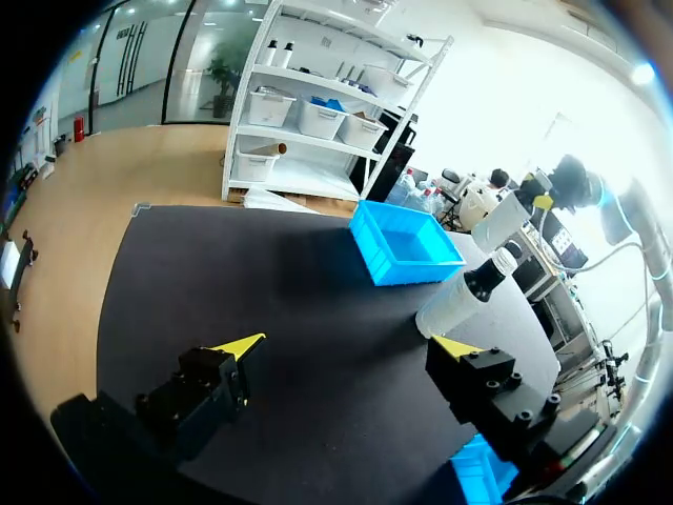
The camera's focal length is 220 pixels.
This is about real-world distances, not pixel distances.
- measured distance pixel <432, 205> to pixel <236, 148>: 1.64 m
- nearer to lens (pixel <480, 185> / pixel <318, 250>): pixel <318, 250>
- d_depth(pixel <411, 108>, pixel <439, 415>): 0.99 m
